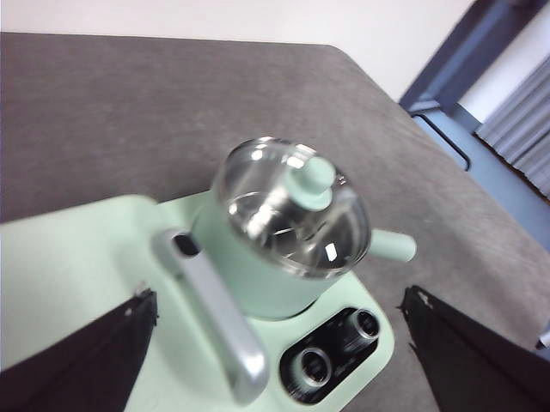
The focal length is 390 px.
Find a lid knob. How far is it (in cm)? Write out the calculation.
Pixel: (308, 184)
Opposite edges: (291, 198), (335, 172)
Size in the image = √((335 − 291)² + (198 − 172)²) = 51 px
True size ≈ 4.5 cm
Depth = focal length × true size / size in the image = 390 × 4.5 / 51 = 34.4 cm
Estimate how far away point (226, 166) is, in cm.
35.6
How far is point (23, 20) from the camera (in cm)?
54.8
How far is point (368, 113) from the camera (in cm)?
88.5
